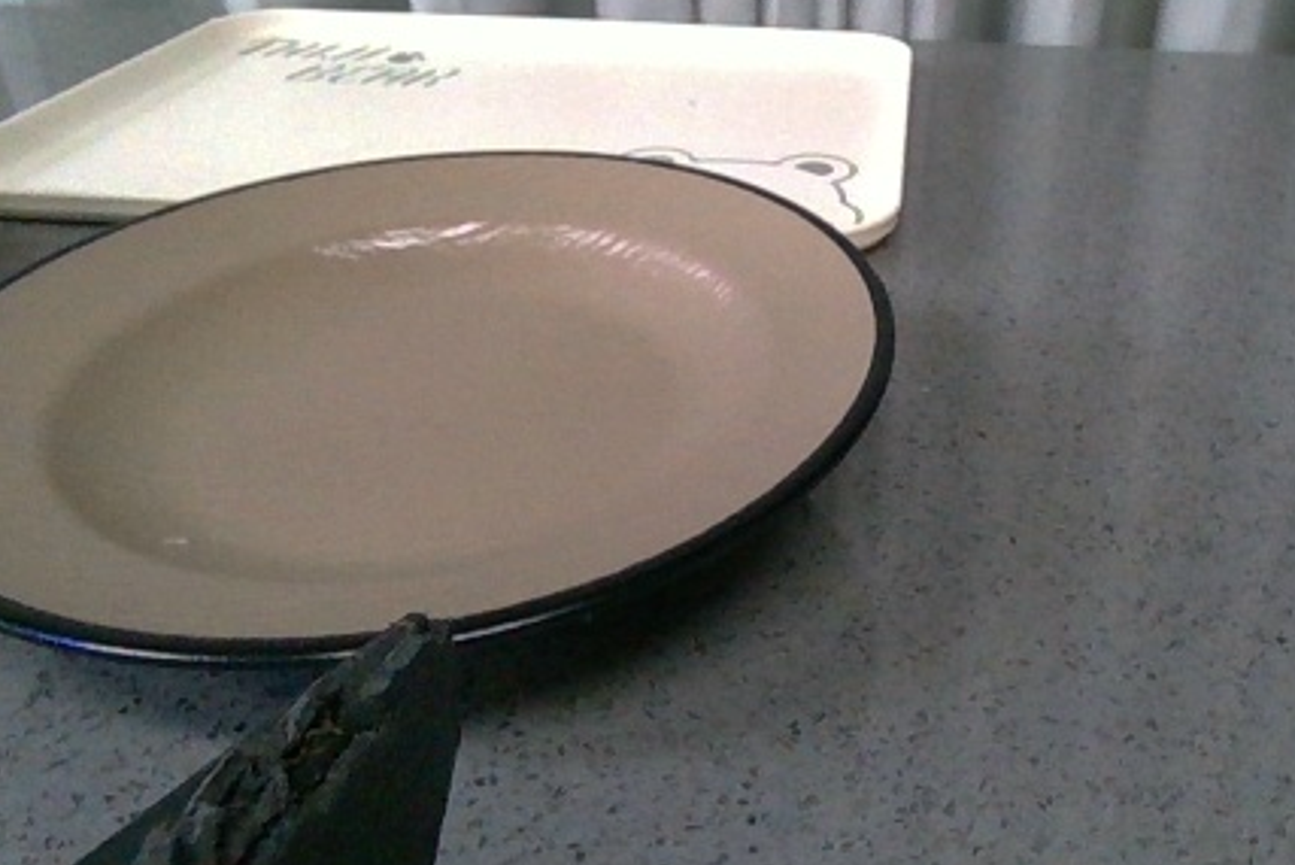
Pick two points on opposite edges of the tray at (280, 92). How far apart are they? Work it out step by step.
True size ≈ 39.3 cm
Opposite edges: (24, 110), (906, 136)
Size in pixels = √((906 − 24)² + (136 − 110)²) = 882 px
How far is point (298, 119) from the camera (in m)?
0.567
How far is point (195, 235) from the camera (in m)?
0.348
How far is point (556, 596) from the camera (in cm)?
20.6
